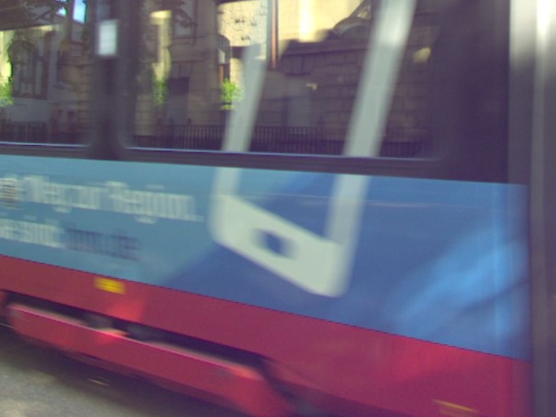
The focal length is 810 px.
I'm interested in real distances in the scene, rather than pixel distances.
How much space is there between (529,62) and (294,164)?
1052mm

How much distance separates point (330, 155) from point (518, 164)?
0.75 m

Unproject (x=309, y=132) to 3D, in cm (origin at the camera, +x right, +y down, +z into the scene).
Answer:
(12, -29, 311)

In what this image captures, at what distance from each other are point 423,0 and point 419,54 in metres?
0.60

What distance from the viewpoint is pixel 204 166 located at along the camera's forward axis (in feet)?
11.7

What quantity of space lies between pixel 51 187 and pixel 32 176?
0.59 ft

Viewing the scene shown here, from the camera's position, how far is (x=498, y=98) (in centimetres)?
292

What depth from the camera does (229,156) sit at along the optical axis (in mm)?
3451

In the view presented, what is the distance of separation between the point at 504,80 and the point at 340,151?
2.17ft

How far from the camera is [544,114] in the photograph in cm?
248

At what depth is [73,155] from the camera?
13.8ft

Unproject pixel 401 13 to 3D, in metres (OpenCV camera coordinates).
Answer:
(0.47, -0.72, 3.02)

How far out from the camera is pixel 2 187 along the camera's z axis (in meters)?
4.69

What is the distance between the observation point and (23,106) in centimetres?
486

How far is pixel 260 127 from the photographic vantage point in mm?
3363

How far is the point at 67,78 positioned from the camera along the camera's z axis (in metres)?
6.61

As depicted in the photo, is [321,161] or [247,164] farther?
[247,164]

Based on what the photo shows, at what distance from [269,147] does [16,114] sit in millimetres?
2114

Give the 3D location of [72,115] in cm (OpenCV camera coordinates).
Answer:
(-139, -63, 556)
